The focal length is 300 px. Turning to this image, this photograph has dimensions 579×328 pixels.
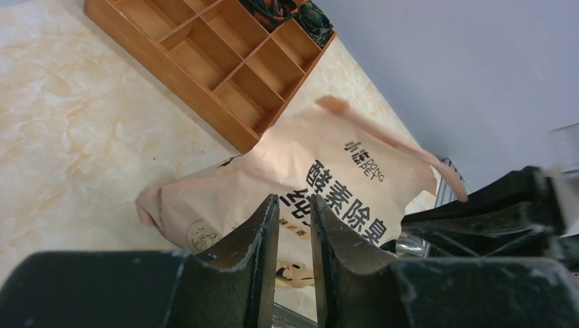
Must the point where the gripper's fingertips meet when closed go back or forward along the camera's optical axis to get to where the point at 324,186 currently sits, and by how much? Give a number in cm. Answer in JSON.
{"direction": "forward", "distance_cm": 8.9}

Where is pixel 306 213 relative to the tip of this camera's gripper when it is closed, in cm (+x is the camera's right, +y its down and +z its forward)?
(1.0, 2.0, 8.7)

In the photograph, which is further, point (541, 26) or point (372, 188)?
point (541, 26)

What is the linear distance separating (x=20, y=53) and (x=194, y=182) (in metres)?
0.233

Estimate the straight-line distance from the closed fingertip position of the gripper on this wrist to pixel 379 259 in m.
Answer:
0.080

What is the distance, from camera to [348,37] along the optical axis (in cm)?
71.7

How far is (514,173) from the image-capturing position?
0.248 metres

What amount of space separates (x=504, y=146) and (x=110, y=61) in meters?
0.864

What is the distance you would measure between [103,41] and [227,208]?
0.277 metres

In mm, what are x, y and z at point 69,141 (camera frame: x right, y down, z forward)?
(-233, -24, 302)

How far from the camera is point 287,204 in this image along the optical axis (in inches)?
9.14

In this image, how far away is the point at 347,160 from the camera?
247 millimetres

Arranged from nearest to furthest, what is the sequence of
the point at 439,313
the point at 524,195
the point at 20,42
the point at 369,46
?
the point at 439,313, the point at 524,195, the point at 20,42, the point at 369,46

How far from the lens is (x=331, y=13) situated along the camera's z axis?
2.341 feet

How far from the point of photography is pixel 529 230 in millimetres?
230

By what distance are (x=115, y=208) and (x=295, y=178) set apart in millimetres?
210

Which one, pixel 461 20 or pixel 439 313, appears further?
pixel 461 20

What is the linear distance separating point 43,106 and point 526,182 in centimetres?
45.5

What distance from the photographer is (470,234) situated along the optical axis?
26.7cm

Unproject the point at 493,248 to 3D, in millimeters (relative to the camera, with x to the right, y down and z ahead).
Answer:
(177, 75, 260)

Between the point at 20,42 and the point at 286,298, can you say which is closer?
the point at 20,42

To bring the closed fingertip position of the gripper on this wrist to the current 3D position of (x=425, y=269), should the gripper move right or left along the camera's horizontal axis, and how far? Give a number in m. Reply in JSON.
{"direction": "right", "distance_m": 0.016}

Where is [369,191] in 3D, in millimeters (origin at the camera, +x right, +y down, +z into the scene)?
(66, 24, 260)

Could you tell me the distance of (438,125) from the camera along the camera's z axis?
794 millimetres

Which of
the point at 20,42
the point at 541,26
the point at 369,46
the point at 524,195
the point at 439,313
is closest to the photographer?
the point at 439,313

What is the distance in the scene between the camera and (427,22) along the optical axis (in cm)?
65.1

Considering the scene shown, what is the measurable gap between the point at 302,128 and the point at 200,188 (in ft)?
0.349
